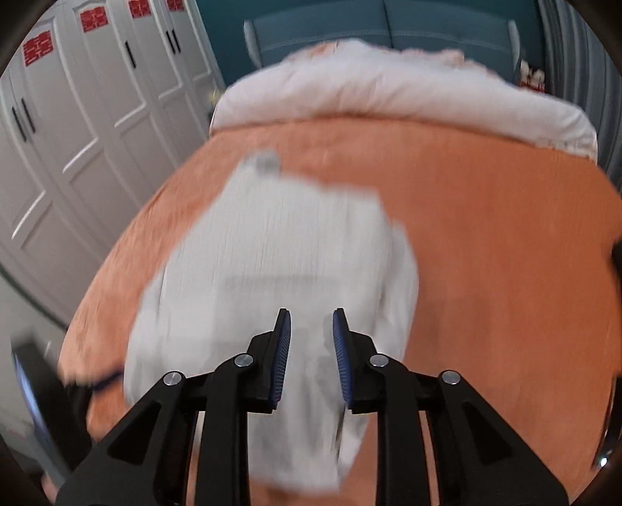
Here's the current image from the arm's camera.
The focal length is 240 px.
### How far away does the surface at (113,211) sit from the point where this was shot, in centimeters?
approximately 99.4 centimeters

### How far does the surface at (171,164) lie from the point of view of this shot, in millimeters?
approximately 1386 millimeters

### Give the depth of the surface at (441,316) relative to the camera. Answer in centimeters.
approximately 22.8 centimeters

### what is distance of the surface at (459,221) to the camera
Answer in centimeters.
approximately 30.6 centimeters

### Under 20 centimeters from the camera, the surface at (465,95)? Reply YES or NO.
NO

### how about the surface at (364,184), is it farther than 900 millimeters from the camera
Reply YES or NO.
NO

